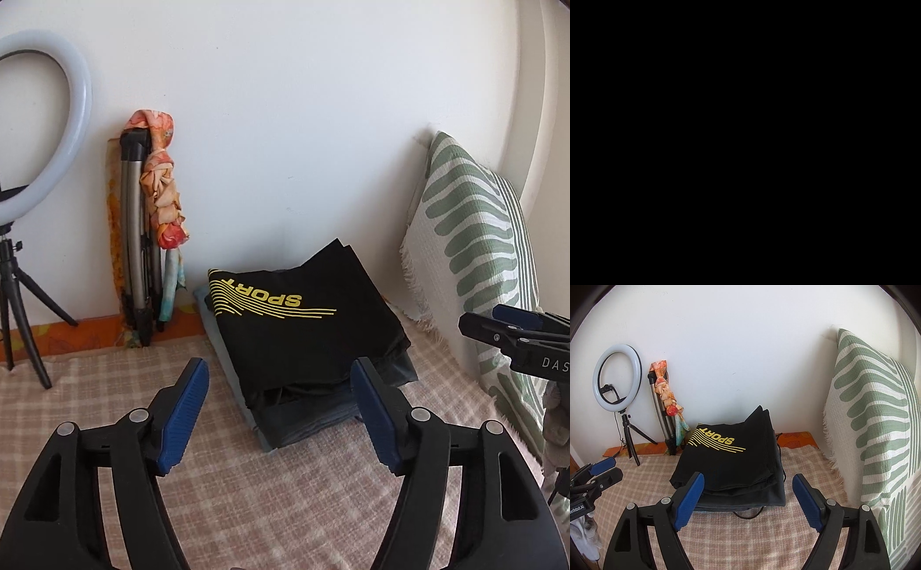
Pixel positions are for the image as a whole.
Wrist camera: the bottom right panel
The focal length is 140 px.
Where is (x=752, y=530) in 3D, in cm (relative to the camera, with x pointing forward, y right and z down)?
(24.7, 1.3, 20.8)

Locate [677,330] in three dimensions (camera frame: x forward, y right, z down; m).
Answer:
(0.261, -0.197, -0.302)

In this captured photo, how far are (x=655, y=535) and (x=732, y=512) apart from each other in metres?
0.221

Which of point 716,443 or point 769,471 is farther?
point 716,443

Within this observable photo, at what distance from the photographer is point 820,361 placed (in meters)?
0.339

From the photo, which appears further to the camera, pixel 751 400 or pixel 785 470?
pixel 751 400

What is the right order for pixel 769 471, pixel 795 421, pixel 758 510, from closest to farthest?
pixel 769 471, pixel 758 510, pixel 795 421

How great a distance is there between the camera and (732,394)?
40.9cm

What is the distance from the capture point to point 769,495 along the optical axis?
0.254m

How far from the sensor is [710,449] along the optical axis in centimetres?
35.4

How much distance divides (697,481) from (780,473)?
8.22 inches

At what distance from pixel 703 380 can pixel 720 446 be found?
0.205m

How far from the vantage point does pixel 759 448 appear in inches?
11.81

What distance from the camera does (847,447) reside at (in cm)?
30.2

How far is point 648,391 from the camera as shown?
367 millimetres

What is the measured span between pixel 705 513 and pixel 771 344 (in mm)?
476

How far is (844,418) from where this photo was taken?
0.992 feet

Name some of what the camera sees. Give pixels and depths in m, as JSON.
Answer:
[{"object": "folded pants", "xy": [728, 460], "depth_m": 0.313}]
